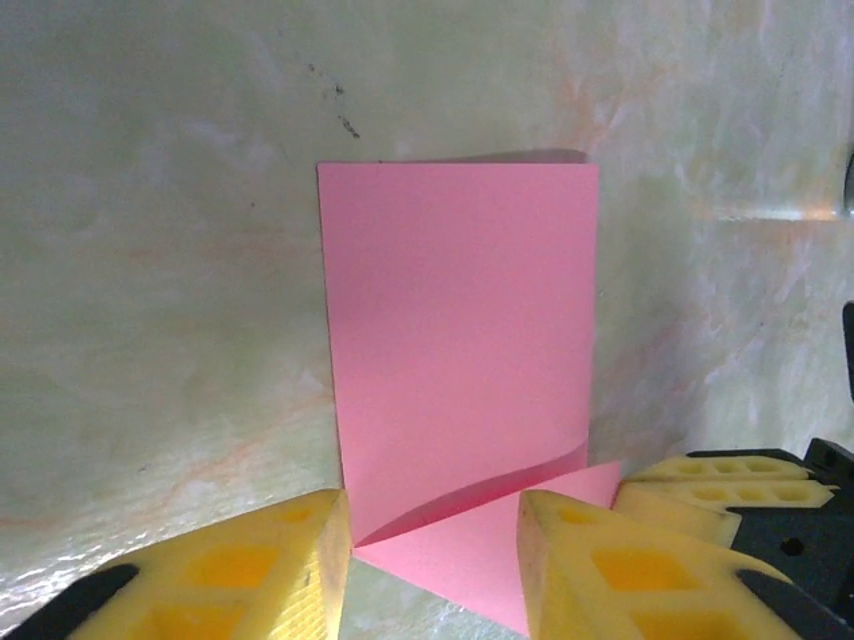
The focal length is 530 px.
Question: How deep is the paper at (461, 266) relative to the fingertips, in the gripper's pointing direction in inches? Reply in plain English.
Answer: 2.6 inches along the approach axis.

Question: What two moves in the plane at right angles to the fingers would put the TCP in line with the paper at (461, 266) in inches? Reply in plain English.
Answer: Move 0.3 inches right and 0.6 inches up to align with the paper at (461, 266).

